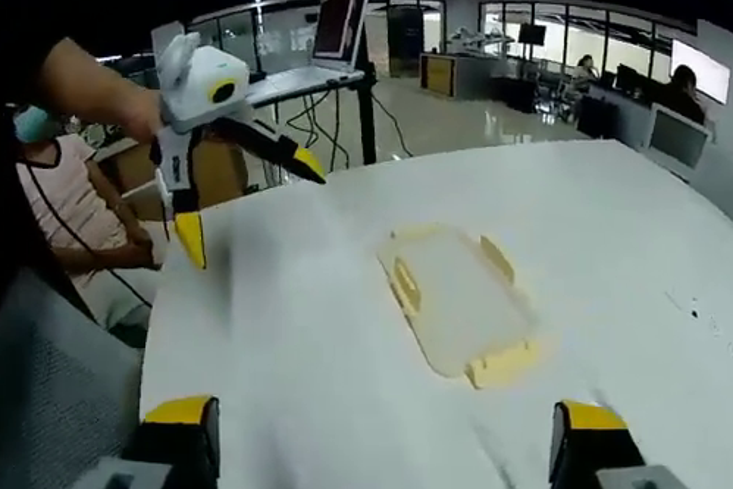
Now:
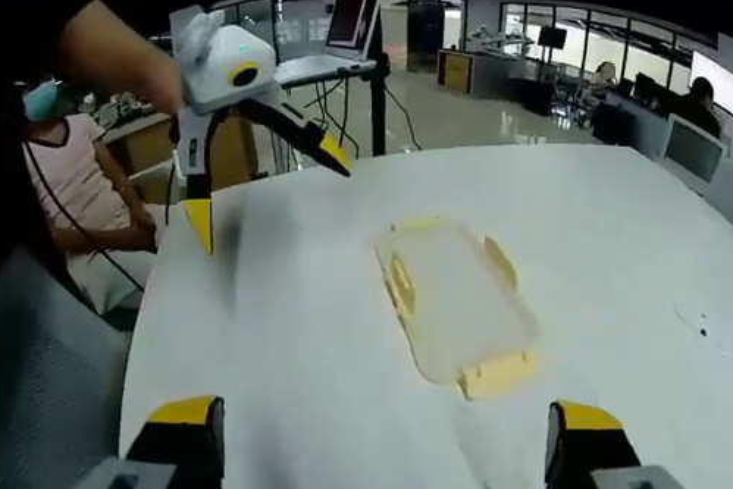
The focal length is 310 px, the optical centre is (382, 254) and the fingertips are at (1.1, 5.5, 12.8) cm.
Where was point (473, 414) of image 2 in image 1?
[482, 402]
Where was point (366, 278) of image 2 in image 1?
[370, 282]
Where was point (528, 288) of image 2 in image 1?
[525, 283]
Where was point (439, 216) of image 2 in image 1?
[438, 222]
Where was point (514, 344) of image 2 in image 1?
[516, 335]
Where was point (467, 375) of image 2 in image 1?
[474, 366]
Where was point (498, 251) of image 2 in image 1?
[495, 250]
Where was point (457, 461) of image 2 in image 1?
[471, 446]
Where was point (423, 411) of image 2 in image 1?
[432, 403]
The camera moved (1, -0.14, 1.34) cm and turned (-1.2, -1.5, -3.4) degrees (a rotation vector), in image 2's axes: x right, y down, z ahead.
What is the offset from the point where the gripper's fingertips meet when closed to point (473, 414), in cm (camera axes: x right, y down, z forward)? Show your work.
Match in image 1: (482, 402)
Lens distortion: large, but it mostly cancels out here
Corrected for the turn = (482, 402) rotated by (1.2, 1.5, 3.4) degrees = (481, 401)
Shift in y = 401 − 414 = -13 px
Pixels from centre = 401 − 254 = 147 px
Depth = (focal length × move down − pixels from centre × move ahead) ÷ shift = (310 × (-0.14) − 147 × 1.34) ÷ (-13) = (-43.4 − 196.98) ÷ (-13) = -240.38 ÷ (-13) = 18.5 cm
Right of the camera ≈ 6.2 cm
Down from the camera ≈ 10.9 cm
Offset = (right, down, depth) − fingertips = (6.2, 10.9, 18.5) − (1.1, 5.5, 12.8) = (5.1, 5.4, 5.7) cm
Is that point where the fingertips would close? no
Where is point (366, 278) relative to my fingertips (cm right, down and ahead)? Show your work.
Match in image 1: (370, 282)
Lens distortion: small
Corrected for the turn = (370, 282) rotated by (1.2, 1.5, 3.4) degrees = (377, 275)
Shift in x = 377 − 366 = 11 px
Pixels from centre = 377 − 382 = -5 px
Depth = (focal length × move right − pixels from centre × move ahead) ÷ shift = (310 × 1 − (-5) × 1.34) ÷ 11 = (310 − (-6.7)) ÷ 11 = 316.7 ÷ 11 = 28.8 cm
Right of the camera = (x − centre x) × depth ÷ focal length = (366 − 382) × 28.8 ÷ 310 = -1.5 cm
Down from the camera = (y − centre y) × depth ÷ focal length = (278 − 254) × 28.8 ÷ 310 = 2.2 cm
Offset = (right, down, depth) − fingertips = (-1.5, 2.2, 28.8) − (1.1, 5.5, 12.8) = (-2.6, -3.3, 16.0) cm
Is that point where the fingertips would close? no
